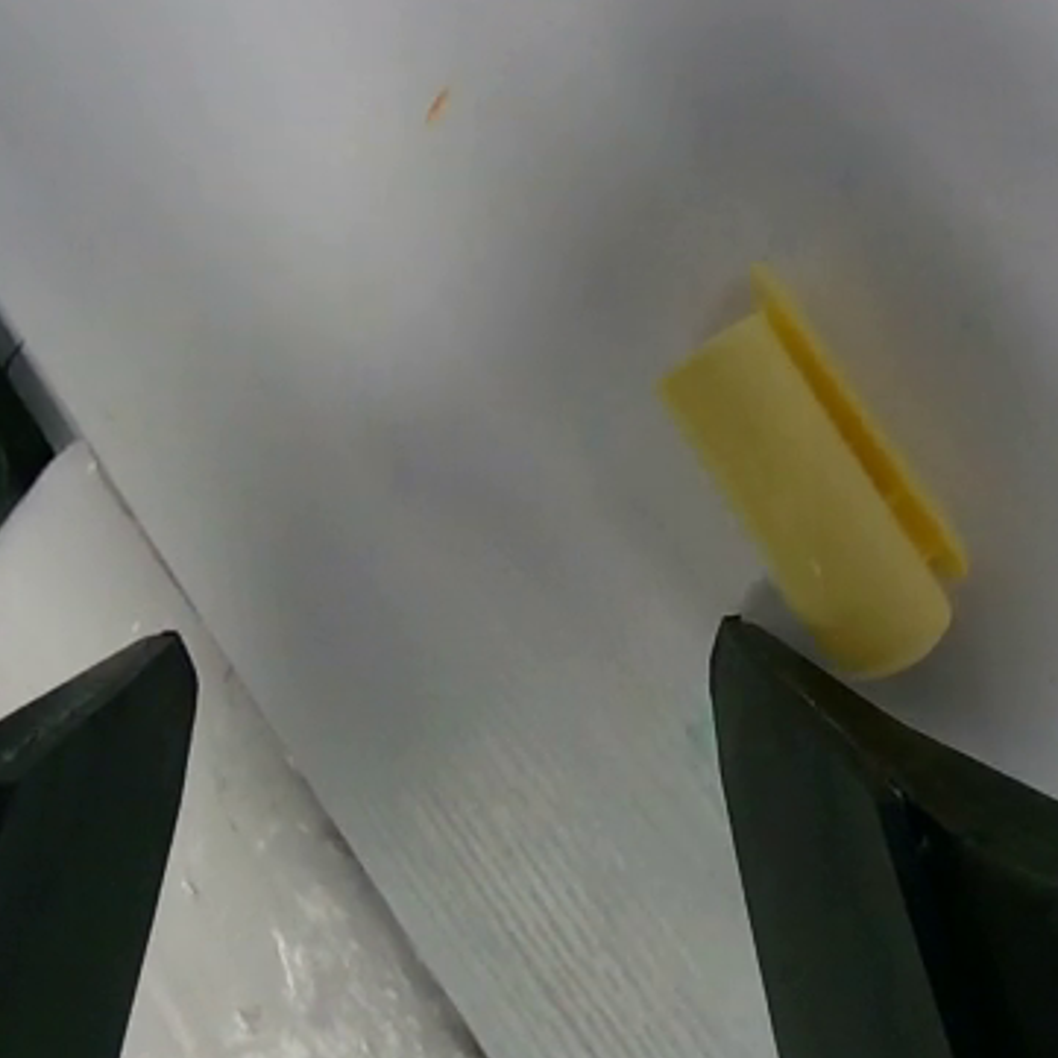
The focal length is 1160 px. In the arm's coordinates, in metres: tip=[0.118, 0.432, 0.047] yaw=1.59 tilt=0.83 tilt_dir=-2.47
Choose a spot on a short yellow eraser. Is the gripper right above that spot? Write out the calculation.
Short yellow eraser: at (860, 546)
Where the gripper would land: (534, 609)
Gap right in the picture ≈ 0.049 m
Gap up in the picture ≈ 0.020 m
Picture right, in the arm's axes = (cos(yaw), sin(yaw)) = (cos(1.59), sin(1.59)) = (-0.019, 1.000)
Picture up, in the arm's axes = (-sin(yaw), cos(yaw)) = (-1.000, -0.019)
Move = gap right × picture right + gap up × picture up = 0.049 × (-0.019, 1.000) + 0.020 × (-1.000, -0.019) = (-0.021, 0.049) m
New position = tip + move = (0.118, 0.432) + (-0.021, 0.049) = (0.097, 0.481) m
Distance to move = √((-0.021)² + 0.049²) = 0.053 m
Lined up (within 0.02 m)? 0.053 ≥ 0.02, so no
